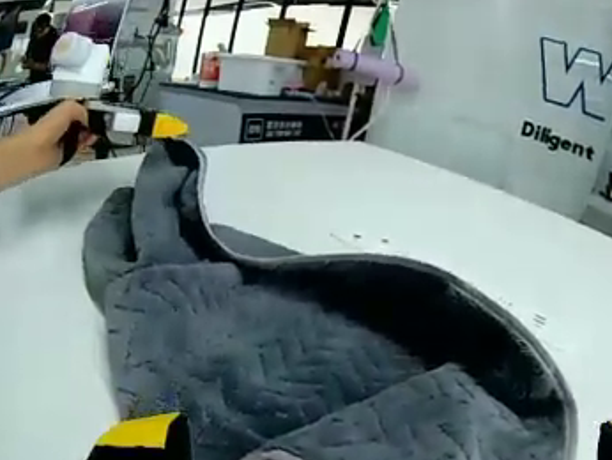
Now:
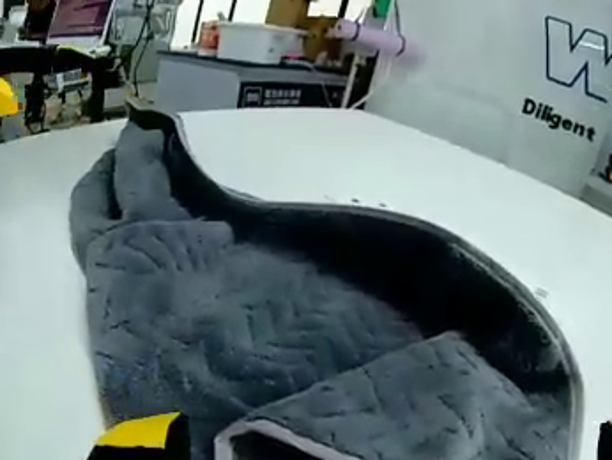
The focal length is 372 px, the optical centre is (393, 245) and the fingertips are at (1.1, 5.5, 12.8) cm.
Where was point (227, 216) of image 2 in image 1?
[236, 258]
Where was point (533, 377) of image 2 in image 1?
[528, 404]
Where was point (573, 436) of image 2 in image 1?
[568, 457]
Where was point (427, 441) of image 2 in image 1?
out of view
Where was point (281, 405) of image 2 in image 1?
[293, 436]
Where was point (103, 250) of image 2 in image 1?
[122, 293]
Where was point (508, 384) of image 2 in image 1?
[504, 411]
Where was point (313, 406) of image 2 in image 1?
[323, 436]
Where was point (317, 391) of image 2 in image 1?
[327, 423]
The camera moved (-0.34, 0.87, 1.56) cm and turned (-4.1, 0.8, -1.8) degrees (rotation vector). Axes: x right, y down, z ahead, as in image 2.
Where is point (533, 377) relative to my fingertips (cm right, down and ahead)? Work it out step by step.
Same point in image 1: (528, 404)
Lens distortion: too large to triangulate
Depth ≈ 19.8 cm
Right of the camera ≈ 8.2 cm
Down from the camera ≈ 7.8 cm
Offset = (right, down, depth) - fingertips = (8.2, 7.8, 19.8) - (1.1, 5.5, 12.8) = (7.1, 2.3, 7.0) cm
If I closed now, would that point be between the fingertips? no
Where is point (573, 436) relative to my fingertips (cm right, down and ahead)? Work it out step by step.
Same point in image 1: (568, 457)
Lens distortion: noticeable, but triangulation still works here
Without the rotation = (568, 457) rotated by (4.1, -0.8, 1.8) degrees = (549, 427)
Disparity in x = 549 - 573 = -24 px
Pixels from centre = 549 - 393 = 156 px
Depth = (focal length * move right - pixels from centre * move ahead) / disparity = (372 * (-0.34) - 156 * 1.56) / (-24) = (-126.48 - 243.36) / (-24) = -369.84 / (-24) = 15.4 cm
Right of the camera ≈ 9.1 cm
Down from the camera ≈ 9.6 cm
Offset = (right, down, depth) - fingertips = (9.1, 9.6, 15.4) - (1.1, 5.5, 12.8) = (8.0, 4.1, 2.6) cm
If I closed now, would that point be between the fingertips? no
